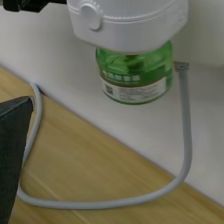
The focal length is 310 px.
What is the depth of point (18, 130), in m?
0.089
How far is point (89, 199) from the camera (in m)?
0.349
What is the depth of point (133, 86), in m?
0.179
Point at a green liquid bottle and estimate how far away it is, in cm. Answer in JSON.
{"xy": [134, 72], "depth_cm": 17.4}
